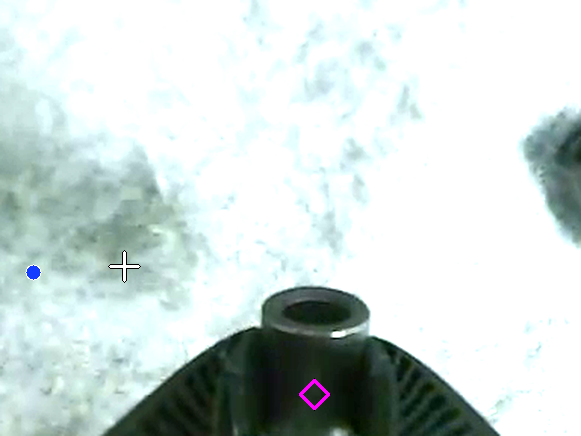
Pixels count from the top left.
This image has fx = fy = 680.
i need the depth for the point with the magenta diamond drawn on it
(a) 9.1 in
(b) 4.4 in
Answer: b
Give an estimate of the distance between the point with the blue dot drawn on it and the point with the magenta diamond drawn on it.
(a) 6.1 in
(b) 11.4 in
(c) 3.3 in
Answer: c
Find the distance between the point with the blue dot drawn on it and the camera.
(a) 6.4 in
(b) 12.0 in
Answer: a
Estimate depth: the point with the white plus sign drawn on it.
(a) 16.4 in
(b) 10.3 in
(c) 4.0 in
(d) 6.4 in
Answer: d
